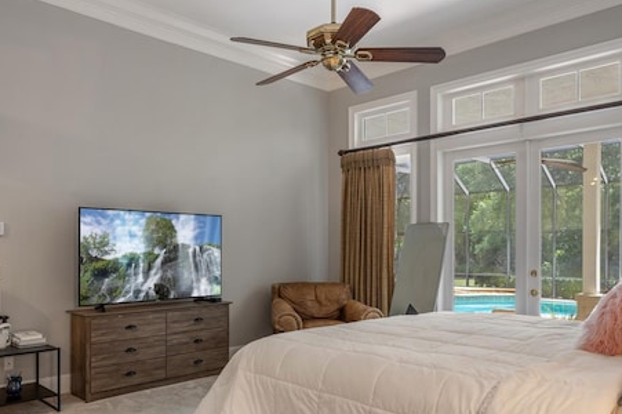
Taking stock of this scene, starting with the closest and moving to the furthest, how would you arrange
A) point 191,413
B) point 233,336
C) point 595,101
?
point 191,413 < point 595,101 < point 233,336

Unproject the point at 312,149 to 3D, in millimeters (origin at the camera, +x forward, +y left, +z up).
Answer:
(6438, -6, 679)

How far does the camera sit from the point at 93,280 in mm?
4156

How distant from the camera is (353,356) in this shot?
201 cm

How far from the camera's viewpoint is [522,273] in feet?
16.2

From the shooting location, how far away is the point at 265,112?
5.93 metres

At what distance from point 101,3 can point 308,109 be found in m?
2.65

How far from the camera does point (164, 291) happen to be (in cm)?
462

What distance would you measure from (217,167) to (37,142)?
5.78 ft

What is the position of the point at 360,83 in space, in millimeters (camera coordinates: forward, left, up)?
(3438, -306, 775)

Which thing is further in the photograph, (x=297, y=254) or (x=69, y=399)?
(x=297, y=254)

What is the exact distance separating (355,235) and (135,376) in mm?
2790

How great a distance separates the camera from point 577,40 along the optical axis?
469 cm

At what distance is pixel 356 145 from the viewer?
6355mm

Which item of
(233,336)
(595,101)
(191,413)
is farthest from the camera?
(233,336)

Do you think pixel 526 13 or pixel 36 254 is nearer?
pixel 36 254

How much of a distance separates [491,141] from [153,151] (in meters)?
3.17

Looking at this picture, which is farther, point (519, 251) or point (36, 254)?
point (519, 251)

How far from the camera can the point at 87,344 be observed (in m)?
3.97

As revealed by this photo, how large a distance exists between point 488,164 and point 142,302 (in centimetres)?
348

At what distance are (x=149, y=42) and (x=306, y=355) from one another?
12.5 ft

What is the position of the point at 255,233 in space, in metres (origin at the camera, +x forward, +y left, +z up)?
(5.74, 0.60, -0.29)

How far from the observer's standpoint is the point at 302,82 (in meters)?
6.35
